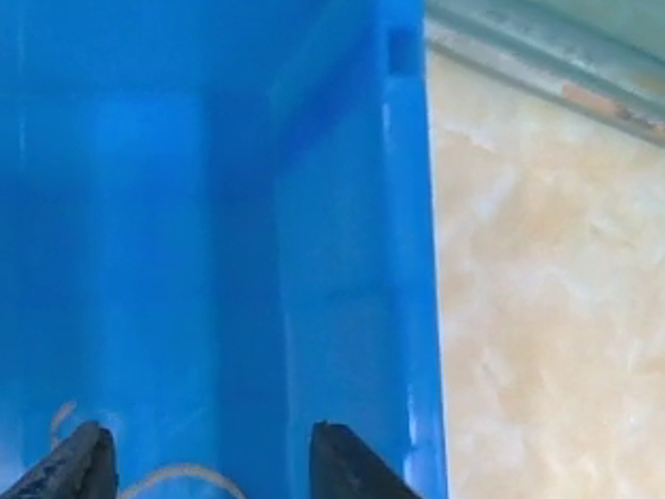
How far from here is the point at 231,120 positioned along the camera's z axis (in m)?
0.308

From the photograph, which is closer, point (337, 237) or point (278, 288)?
point (337, 237)

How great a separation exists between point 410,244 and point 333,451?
0.089 metres

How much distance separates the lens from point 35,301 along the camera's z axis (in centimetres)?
28.8

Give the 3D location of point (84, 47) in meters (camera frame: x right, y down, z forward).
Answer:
(-0.070, -0.057, 0.257)

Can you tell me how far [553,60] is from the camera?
0.254 metres

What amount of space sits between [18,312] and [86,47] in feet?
0.288

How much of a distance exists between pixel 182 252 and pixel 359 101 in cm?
10.3

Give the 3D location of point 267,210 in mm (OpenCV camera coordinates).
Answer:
(-22, -13, 307)

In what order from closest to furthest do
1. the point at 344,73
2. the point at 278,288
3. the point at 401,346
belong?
the point at 401,346, the point at 344,73, the point at 278,288

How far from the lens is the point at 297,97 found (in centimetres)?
27.6

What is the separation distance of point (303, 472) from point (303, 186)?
0.298ft

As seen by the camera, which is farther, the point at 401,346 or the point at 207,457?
the point at 207,457

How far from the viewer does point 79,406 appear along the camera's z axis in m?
0.288

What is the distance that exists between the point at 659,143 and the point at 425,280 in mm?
177

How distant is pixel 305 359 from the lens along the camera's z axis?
27.9 centimetres

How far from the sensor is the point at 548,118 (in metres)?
0.344

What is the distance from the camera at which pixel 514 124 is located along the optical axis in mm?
340

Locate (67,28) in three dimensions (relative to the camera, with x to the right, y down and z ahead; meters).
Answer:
(-0.071, -0.059, 0.243)

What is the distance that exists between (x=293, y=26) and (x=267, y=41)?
0.012 metres

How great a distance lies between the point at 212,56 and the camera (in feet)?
0.894

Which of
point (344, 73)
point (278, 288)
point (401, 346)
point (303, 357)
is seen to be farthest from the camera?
point (278, 288)
